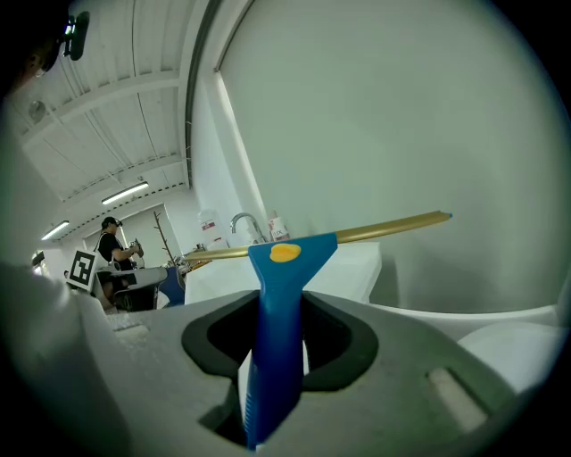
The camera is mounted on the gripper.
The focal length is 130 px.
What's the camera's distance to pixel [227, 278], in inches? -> Looks like 32.0 in.
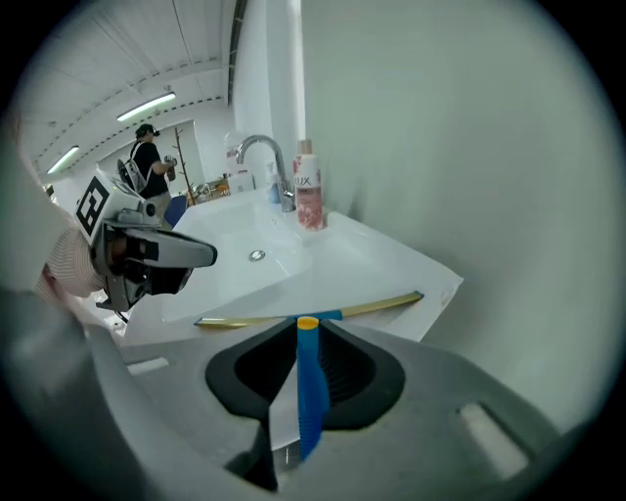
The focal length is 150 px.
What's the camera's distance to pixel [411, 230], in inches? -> Looks like 12.8 in.
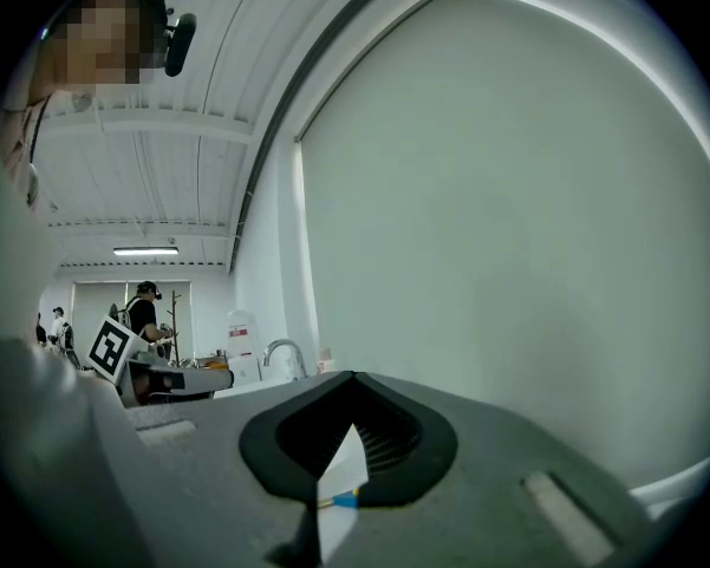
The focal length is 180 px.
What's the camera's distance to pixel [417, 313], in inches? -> Looks like 18.9 in.
